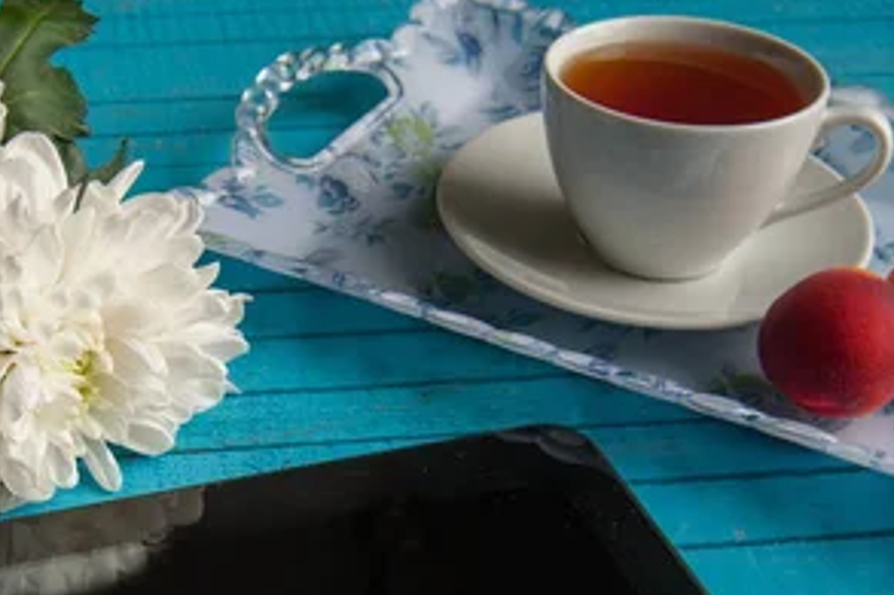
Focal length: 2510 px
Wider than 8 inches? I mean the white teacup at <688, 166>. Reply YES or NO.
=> NO
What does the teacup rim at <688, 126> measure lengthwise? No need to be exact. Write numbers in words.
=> four inches
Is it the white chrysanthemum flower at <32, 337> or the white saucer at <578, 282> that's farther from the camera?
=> the white saucer
